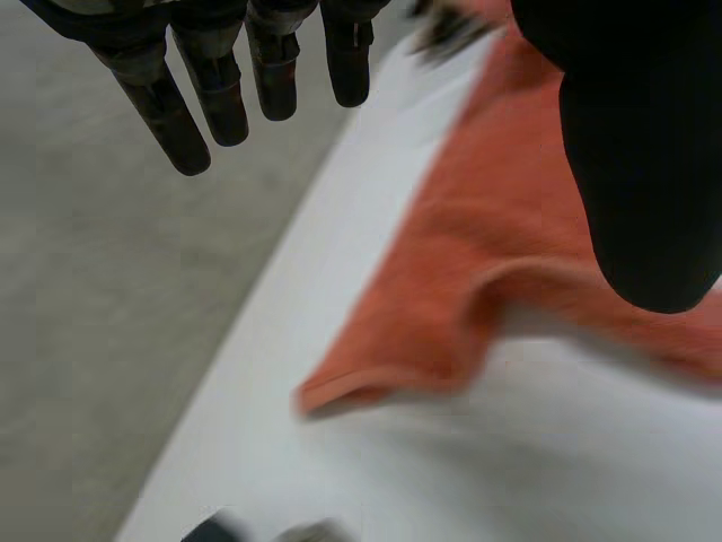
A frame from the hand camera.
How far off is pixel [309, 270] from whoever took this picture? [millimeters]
608 millimeters
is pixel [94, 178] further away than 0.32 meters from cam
yes
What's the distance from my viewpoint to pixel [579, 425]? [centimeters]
25.3 centimeters
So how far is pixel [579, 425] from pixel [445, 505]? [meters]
0.097 meters
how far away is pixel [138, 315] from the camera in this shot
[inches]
24.0 inches
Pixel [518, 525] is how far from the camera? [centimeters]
24.4 centimeters
